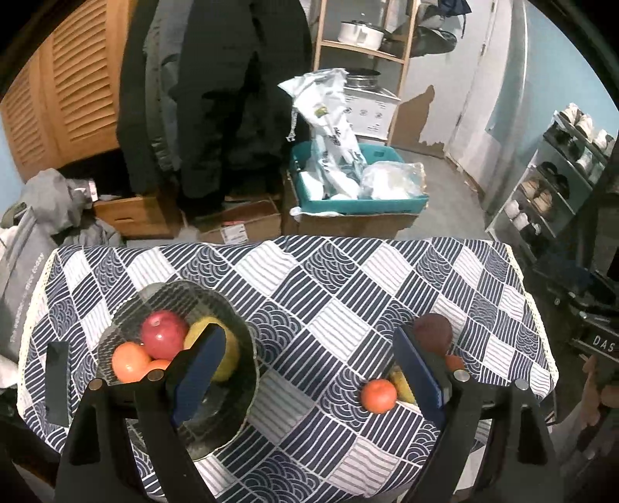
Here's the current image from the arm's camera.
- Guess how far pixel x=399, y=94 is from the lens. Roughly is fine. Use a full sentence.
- The z-distance from the camera to pixel x=399, y=94 is 24 inches.
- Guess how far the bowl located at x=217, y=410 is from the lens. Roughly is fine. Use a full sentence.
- The z-distance from the camera to the bowl located at x=217, y=410 is 10 inches.
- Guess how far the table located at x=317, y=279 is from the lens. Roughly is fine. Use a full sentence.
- The z-distance from the camera to the table located at x=317, y=279 is 15 inches.
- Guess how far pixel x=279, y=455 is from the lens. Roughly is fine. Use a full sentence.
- The z-distance from the camera to pixel x=279, y=455 is 8 inches.
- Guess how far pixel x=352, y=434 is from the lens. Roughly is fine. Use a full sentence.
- The z-distance from the camera to pixel x=352, y=434 is 9 inches.
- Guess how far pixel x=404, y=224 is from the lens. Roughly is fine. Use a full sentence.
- The z-distance from the camera to pixel x=404, y=224 is 26 inches.
